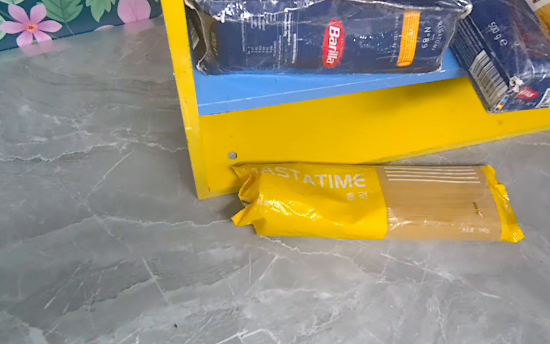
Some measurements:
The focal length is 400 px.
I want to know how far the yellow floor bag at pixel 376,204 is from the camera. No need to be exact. Somewhere near 39 cm.
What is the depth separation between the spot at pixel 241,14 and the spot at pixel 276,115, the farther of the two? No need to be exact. The gap is 21 cm.
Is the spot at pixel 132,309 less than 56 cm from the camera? Yep
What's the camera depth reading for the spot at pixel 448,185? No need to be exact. Estimated at 42 cm.
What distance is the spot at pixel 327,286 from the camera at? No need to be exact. Estimated at 38 cm.
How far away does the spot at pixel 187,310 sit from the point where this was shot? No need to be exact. Depth: 37 cm.
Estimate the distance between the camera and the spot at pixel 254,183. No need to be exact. Close to 38 cm.
